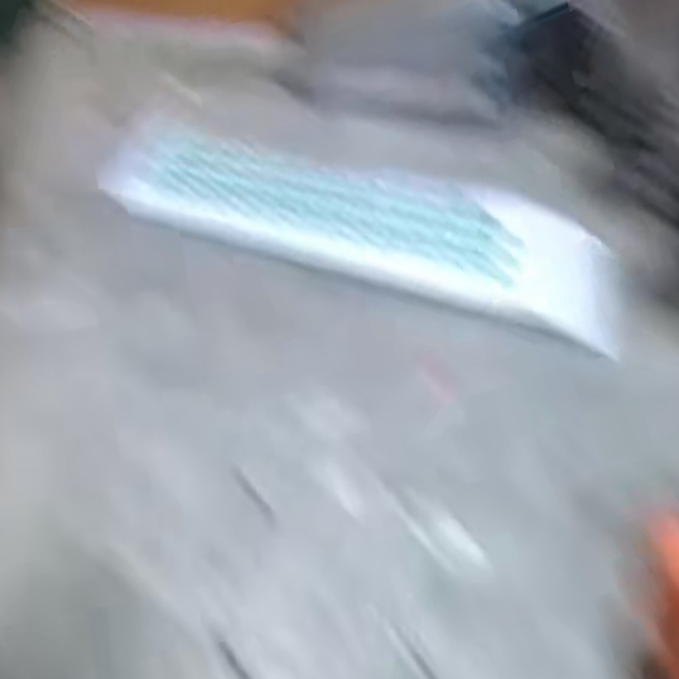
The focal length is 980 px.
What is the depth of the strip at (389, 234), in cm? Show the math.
Opposite edges: (120, 143), (619, 292)
True size ≈ 24.0 cm
Size in pixels = √((619 - 120)² + (292 - 143)²) = 521 px
Depth = focal length · true size / size in pixels = 980 · 24.0 / 521 = 45.1 cm
